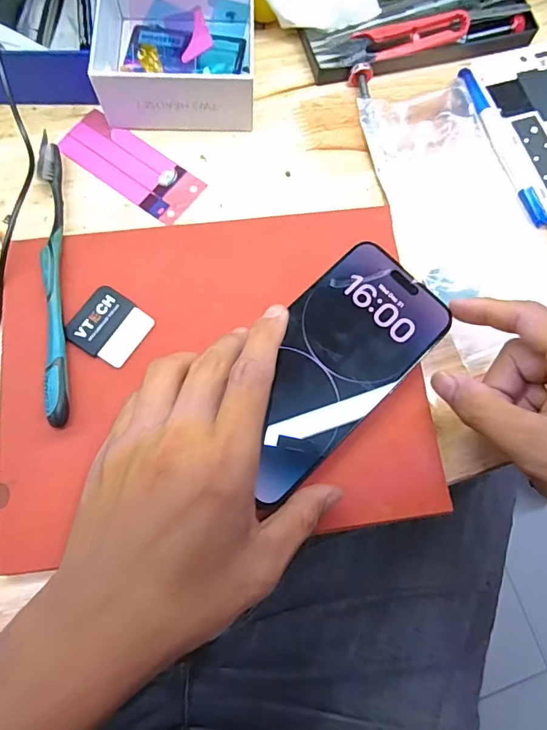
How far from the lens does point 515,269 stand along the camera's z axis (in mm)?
308

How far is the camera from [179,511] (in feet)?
0.600

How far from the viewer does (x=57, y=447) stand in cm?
26.3

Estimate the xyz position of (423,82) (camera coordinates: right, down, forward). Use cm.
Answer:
(11.2, -21.1, 33.7)

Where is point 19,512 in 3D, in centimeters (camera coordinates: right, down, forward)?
(-13.7, 8.0, 25.3)

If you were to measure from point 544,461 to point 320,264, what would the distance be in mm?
166

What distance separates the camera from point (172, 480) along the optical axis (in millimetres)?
185

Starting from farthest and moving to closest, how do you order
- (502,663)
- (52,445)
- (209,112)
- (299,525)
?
(502,663), (209,112), (52,445), (299,525)

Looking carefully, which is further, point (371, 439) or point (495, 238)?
point (495, 238)

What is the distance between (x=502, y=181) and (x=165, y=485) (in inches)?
11.71

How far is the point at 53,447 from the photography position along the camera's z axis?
0.860 ft

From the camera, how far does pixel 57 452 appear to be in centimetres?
26.2

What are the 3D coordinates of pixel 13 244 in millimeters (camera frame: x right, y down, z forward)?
(-159, -74, 279)

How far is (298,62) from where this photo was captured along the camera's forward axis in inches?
13.35

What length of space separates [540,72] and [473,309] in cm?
22.0

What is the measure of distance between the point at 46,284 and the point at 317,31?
268 millimetres

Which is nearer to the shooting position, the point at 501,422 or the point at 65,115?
the point at 501,422

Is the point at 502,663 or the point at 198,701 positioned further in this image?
the point at 502,663

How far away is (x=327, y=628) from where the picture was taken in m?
0.411

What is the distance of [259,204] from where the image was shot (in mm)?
311

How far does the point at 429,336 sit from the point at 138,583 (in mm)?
198

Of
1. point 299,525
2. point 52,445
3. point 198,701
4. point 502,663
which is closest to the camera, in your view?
point 299,525

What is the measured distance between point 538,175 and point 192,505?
1.034 ft
